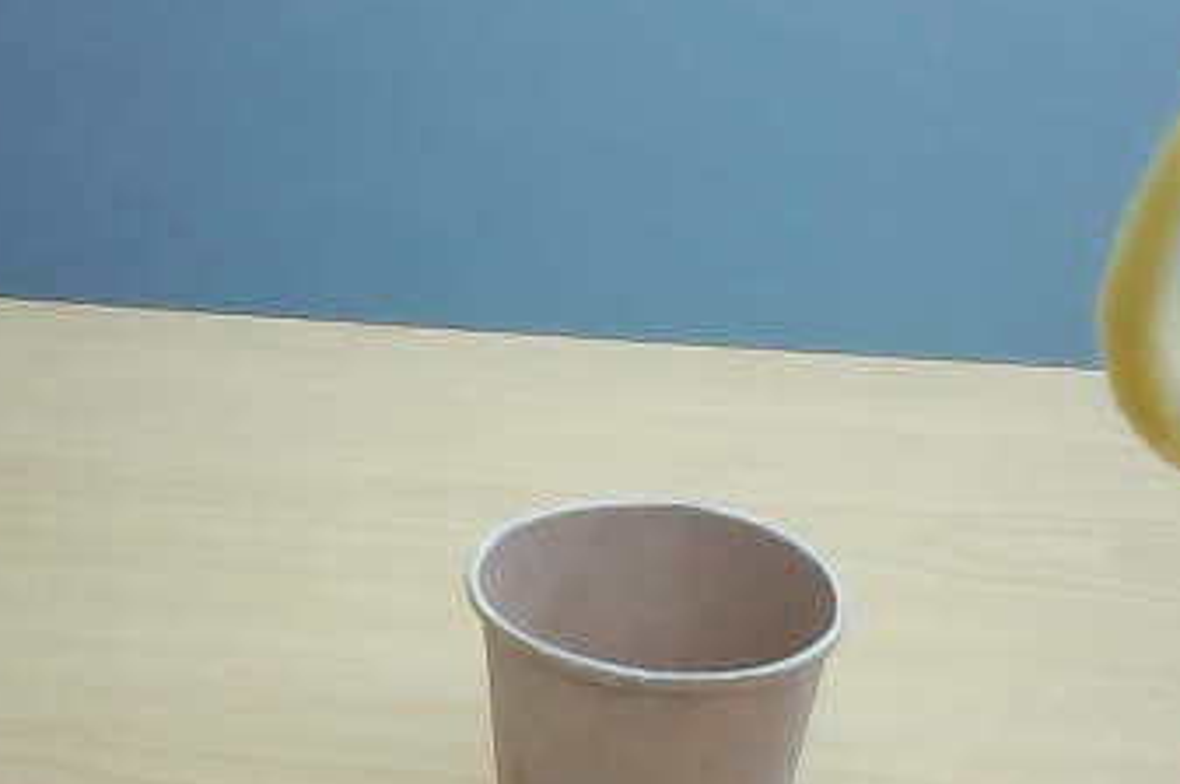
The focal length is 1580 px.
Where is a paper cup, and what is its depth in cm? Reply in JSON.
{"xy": [656, 631], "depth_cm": 34.9}
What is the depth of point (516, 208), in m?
0.699
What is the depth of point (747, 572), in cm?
33.6
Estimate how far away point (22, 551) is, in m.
0.512
